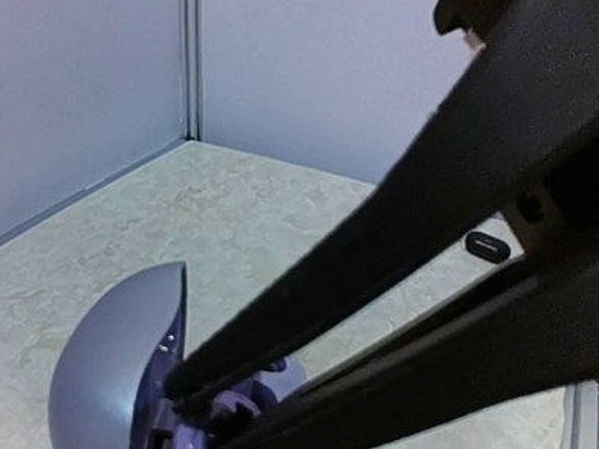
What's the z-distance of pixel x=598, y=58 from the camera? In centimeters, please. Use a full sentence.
Along the camera's viewing axis, pixel x=598, y=58 is 4.9cm out.

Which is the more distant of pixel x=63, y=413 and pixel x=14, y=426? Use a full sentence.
Of the two, pixel x=63, y=413 and pixel x=14, y=426, the farther is pixel x=14, y=426.

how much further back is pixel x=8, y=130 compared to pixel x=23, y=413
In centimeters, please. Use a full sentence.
Pixel x=8, y=130 sits deeper in the scene than pixel x=23, y=413, by 23.4cm.

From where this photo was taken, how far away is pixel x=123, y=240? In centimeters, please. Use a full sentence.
Pixel x=123, y=240 is at a depth of 65.6cm.

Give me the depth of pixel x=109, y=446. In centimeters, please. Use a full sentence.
The camera's distance to pixel x=109, y=446 comes out to 5.9cm.

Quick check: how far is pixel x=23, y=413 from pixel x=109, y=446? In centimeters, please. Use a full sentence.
The Euclidean distance from pixel x=23, y=413 to pixel x=109, y=446 measures 42.4cm.

